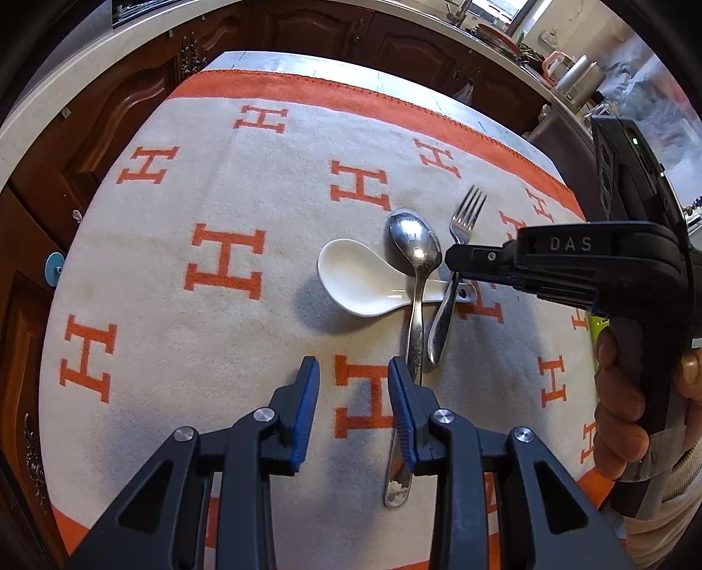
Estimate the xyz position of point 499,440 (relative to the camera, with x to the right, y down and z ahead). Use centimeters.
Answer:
(4.8, 4.5, 6.7)

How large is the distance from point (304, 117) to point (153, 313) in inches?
8.25

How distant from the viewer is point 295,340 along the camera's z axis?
140mm

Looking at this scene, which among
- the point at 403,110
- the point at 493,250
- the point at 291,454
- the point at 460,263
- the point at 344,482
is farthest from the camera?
the point at 403,110

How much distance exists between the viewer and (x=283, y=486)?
11.0cm

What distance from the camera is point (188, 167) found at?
0.16 m

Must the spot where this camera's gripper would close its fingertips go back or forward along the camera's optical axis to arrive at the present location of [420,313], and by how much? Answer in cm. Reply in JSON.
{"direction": "forward", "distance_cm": 2.9}

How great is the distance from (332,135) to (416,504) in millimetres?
286

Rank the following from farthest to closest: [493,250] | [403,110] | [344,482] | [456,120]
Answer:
[456,120], [403,110], [493,250], [344,482]

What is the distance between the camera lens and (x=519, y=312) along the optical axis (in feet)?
0.64

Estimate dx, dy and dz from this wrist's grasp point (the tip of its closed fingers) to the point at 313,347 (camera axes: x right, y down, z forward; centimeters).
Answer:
(-1.9, -0.8, 1.0)

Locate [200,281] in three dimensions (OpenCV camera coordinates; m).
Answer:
(-0.083, -0.009, 0.135)

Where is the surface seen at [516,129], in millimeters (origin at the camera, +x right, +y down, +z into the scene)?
(685, -693, 792)

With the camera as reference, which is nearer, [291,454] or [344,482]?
[291,454]

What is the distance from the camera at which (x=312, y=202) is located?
0.17 meters

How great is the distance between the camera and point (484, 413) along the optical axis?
0.508ft

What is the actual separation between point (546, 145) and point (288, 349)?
1.12 metres

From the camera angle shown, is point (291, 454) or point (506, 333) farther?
point (506, 333)

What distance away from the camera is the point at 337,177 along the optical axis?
190mm

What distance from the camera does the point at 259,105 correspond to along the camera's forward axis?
0.20 metres

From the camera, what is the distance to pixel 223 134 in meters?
0.18

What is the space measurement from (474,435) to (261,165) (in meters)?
0.20

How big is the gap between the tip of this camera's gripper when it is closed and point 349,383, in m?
0.01

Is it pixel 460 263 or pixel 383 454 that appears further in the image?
pixel 460 263

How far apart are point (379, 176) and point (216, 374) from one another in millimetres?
183

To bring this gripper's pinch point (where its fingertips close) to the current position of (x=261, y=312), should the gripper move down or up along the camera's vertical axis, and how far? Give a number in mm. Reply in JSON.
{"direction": "up", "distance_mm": 27}

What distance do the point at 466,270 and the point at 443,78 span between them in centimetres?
90.6
